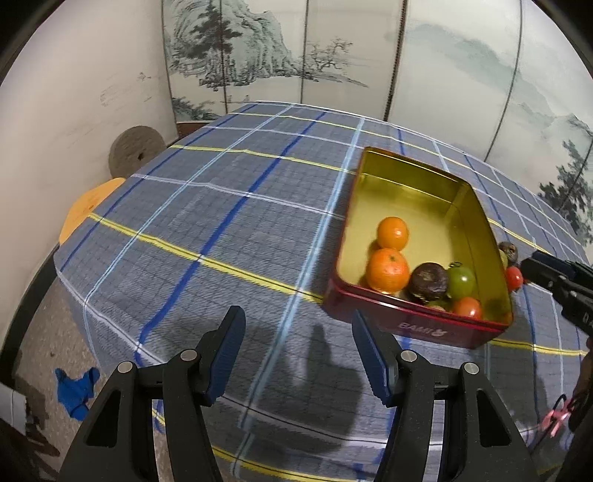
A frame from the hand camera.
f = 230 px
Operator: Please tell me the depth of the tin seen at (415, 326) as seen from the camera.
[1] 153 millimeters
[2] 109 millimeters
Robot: 1
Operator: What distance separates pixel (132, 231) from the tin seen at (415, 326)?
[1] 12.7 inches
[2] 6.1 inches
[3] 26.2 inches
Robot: 1
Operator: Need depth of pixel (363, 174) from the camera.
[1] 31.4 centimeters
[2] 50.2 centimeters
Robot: 1
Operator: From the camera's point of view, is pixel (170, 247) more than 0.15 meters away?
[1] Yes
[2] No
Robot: 1
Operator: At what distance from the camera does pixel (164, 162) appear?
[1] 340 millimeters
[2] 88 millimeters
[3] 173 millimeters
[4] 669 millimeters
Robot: 1
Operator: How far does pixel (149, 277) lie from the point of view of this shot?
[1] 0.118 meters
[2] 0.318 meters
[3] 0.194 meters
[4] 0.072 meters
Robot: 3
